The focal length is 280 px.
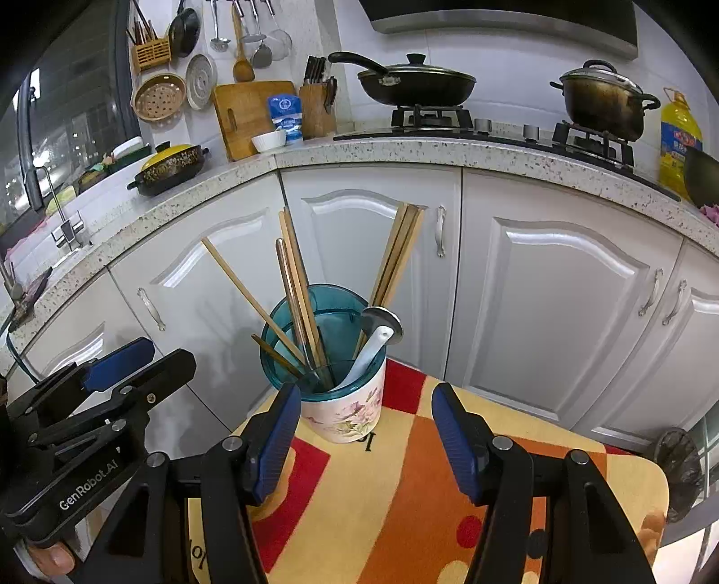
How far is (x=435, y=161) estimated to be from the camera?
1.295ft

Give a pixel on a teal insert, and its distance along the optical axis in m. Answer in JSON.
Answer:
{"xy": [337, 301], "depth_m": 0.295}

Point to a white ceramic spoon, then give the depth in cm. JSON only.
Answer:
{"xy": [369, 355], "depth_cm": 24.2}

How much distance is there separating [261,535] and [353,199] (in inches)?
23.93

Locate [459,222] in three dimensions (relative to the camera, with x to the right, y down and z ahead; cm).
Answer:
(18.0, -17.9, 47.0)

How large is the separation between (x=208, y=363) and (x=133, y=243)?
1.138 ft

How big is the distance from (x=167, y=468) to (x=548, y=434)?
0.358m

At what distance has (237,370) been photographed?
0.694m

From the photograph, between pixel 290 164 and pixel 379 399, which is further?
pixel 290 164

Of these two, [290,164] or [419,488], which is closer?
[419,488]

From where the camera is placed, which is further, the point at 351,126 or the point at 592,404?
the point at 351,126

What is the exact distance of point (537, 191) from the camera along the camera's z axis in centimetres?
34.7

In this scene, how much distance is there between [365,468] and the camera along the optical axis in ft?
0.893

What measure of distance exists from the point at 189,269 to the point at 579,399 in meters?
0.982

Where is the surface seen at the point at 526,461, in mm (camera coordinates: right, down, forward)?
(50, 44, 66)

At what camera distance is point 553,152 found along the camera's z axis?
31.1cm

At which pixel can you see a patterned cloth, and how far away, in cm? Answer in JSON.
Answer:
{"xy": [405, 503], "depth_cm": 23.5}

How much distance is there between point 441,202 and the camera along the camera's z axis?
1.514 ft

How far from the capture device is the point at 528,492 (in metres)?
0.054

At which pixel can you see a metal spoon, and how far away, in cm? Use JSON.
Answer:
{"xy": [382, 321], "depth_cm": 22.5}

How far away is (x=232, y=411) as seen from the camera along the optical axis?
2.309ft
